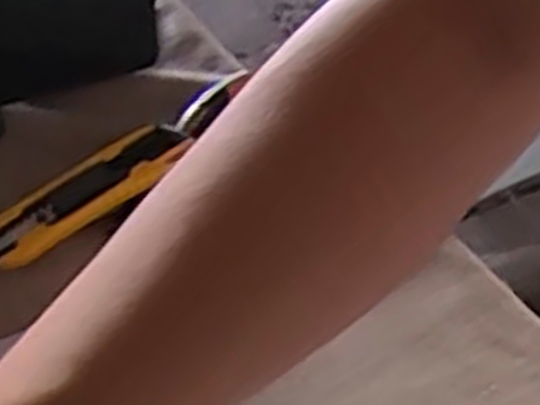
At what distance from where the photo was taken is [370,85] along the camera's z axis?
0.294m

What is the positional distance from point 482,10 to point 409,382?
0.216 metres

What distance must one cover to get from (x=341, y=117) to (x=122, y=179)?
23.2cm

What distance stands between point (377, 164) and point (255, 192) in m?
0.041

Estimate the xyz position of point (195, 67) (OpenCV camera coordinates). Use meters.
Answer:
(-0.048, -0.086, 0.626)

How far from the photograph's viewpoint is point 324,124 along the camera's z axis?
0.289 m

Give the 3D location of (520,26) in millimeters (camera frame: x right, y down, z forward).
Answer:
(74, -52, 306)

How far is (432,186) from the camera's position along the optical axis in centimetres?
31.2

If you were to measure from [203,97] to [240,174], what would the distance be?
298 millimetres

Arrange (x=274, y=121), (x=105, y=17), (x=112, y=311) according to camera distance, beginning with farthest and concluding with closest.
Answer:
(x=105, y=17) > (x=274, y=121) > (x=112, y=311)

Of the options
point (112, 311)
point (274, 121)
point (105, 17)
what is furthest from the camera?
point (105, 17)

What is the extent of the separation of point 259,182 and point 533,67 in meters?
0.096

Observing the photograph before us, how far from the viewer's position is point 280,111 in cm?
29.1

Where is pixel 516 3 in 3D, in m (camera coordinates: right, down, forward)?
(0.071, -0.058, 0.302)

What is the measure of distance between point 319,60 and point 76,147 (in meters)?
0.306

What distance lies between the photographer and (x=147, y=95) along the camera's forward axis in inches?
23.88

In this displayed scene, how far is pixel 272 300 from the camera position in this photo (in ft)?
0.928

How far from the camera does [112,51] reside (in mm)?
570

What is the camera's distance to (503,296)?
51.8 cm

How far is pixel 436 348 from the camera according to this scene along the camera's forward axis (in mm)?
487

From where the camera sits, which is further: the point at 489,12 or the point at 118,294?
the point at 489,12

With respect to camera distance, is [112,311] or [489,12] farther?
[489,12]

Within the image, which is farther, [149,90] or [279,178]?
[149,90]
